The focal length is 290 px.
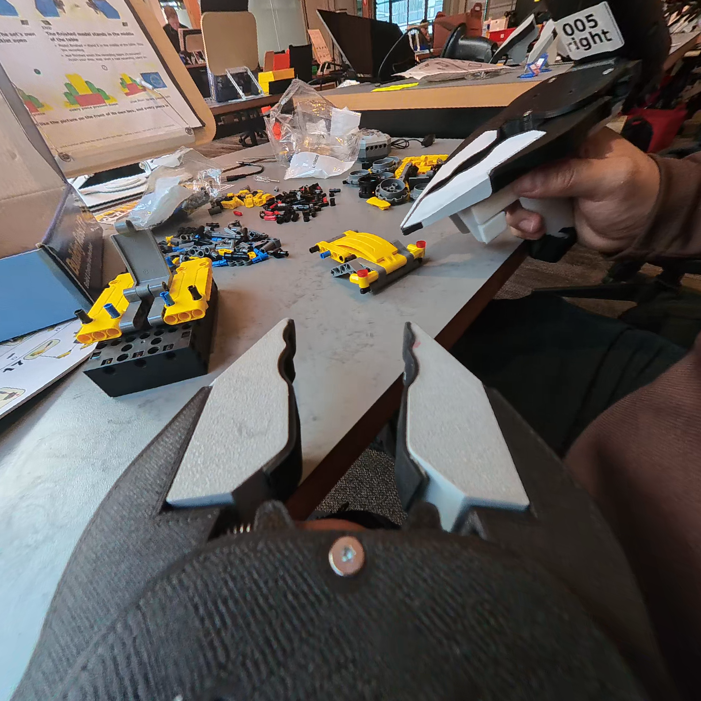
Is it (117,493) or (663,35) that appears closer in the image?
(117,493)

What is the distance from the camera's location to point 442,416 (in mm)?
82

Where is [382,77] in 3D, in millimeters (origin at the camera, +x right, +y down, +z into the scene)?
(89, -768, 828)

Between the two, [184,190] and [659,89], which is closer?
[184,190]

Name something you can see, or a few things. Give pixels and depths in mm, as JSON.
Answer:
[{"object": "worktop", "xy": [341, 341], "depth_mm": 193}]

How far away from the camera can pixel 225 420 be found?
8.0cm

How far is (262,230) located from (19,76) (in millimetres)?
404

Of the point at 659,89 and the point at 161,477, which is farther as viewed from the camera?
the point at 659,89

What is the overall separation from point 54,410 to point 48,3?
0.621 m

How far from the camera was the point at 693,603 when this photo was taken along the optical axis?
0.103 meters

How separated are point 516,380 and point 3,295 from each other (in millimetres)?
404

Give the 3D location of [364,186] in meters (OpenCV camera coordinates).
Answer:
(0.018, -0.213, 0.380)

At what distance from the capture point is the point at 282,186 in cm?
47.0

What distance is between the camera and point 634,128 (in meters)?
1.098

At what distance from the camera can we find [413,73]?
63.1cm

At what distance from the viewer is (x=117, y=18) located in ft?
1.510

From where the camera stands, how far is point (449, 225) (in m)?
0.303

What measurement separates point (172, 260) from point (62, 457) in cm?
20.5
